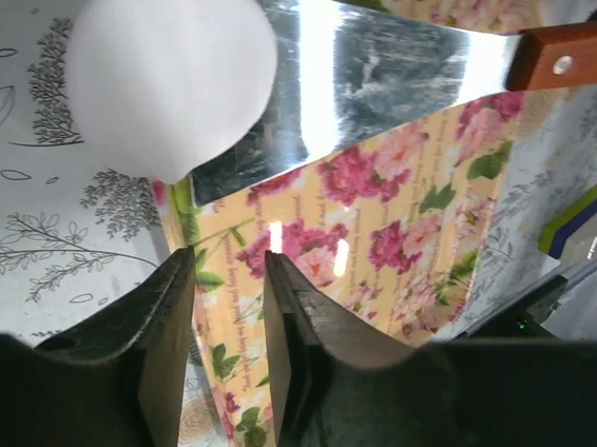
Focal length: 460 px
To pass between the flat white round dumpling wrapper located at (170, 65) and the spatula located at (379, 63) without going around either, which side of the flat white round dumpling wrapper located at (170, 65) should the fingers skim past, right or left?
Right.

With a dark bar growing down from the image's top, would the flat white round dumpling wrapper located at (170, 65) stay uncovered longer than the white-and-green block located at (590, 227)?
No.

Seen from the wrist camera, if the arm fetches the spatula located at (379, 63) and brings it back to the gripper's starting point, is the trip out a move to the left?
No.

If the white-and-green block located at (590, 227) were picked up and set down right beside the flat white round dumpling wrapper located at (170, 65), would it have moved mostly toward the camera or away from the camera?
Toward the camera.

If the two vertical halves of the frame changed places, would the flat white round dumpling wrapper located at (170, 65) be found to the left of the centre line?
No.

